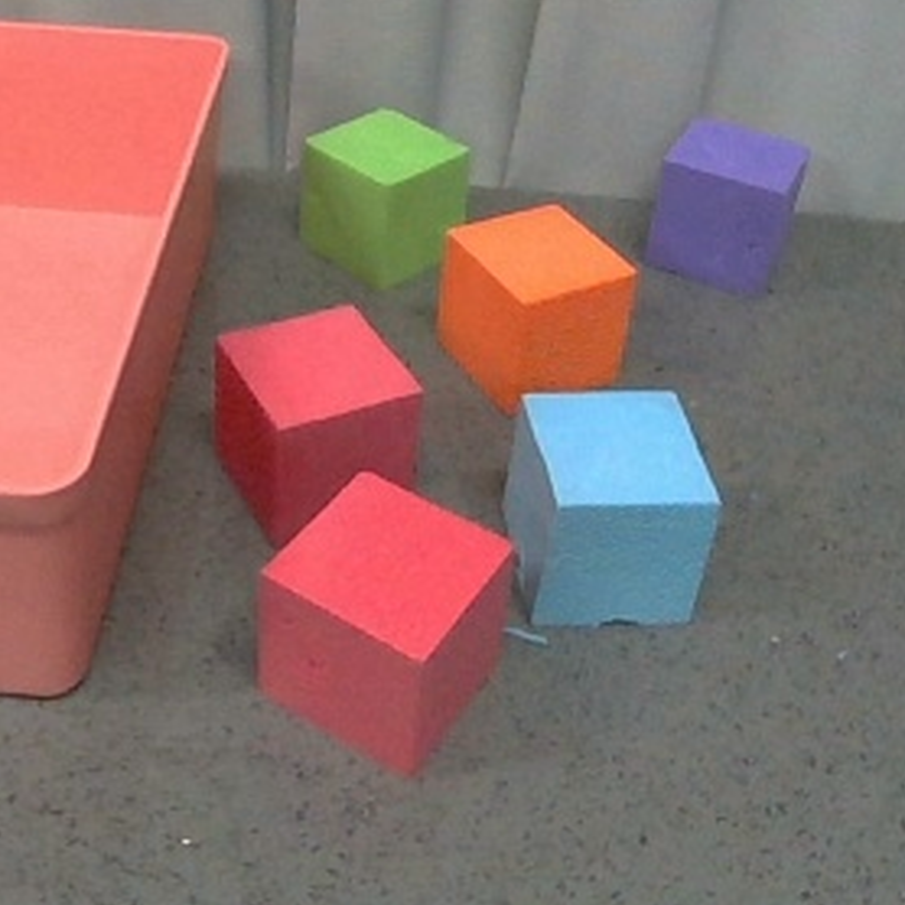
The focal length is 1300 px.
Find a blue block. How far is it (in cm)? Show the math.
Position in the image: (613, 506)
Edges: (606, 390), (617, 624)
Size in the image = sqrt((617 - 606)^2 + (624 - 390)^2) = 234 px
Actual size: about 8.4 cm
Depth = focal length * actual size / size in the image = 1300 * 8.4 / 234 = 46.7 cm
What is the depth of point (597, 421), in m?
0.47
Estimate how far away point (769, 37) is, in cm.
68.3
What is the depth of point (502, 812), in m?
0.40
